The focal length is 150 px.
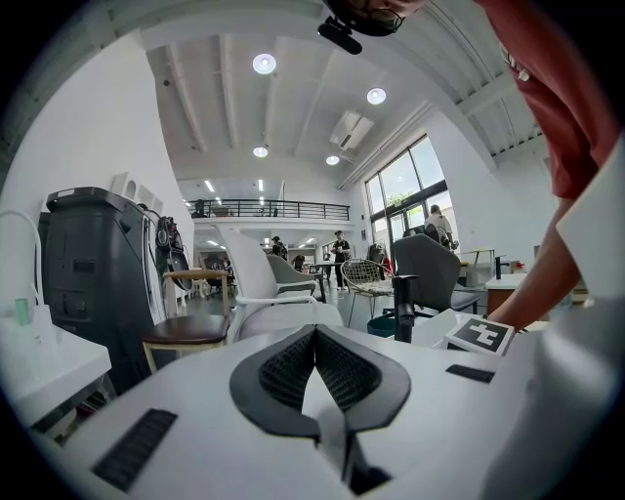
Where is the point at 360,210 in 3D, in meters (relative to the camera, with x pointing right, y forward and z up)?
(1.929, 5.566, 1.659)

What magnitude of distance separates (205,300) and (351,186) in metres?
6.355

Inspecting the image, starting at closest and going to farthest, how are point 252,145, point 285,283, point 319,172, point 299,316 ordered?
point 299,316 < point 285,283 < point 252,145 < point 319,172

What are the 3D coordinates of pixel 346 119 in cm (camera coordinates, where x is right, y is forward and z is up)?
(95.9, 327.1, 371.6)

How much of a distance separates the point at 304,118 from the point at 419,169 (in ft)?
12.594

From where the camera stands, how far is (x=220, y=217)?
4.440 m

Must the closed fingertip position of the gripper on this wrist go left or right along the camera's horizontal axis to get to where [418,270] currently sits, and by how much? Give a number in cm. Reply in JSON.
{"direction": "right", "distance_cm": 59.5}

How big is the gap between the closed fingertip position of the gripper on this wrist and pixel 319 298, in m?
1.160

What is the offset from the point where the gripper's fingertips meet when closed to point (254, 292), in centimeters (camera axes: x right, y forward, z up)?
(-25.1, 48.6, -11.6)

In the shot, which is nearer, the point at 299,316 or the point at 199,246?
the point at 299,316

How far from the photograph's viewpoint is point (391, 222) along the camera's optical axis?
185.87 inches

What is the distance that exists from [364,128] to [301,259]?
4.609 meters

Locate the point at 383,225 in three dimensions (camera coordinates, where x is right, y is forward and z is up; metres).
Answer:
(2.574, 5.000, 0.989)

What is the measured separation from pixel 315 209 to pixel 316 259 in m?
2.110

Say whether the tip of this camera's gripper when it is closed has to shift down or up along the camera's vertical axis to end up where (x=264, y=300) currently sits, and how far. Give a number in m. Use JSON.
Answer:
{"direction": "down", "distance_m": 0.108}

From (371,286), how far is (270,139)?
5.717 meters

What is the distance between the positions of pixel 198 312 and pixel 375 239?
18.588 ft

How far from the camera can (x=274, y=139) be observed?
4.428m

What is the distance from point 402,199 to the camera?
13.503 feet

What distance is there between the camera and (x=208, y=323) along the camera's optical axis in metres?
0.624

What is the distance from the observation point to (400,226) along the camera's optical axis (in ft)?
14.349

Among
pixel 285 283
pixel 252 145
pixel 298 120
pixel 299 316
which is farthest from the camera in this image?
pixel 252 145

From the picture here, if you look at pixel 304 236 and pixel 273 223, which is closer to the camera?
pixel 273 223

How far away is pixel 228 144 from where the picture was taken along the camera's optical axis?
432.9 cm

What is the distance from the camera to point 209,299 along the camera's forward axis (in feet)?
9.010

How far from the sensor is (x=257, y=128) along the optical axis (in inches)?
158.11

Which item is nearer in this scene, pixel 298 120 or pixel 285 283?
pixel 285 283
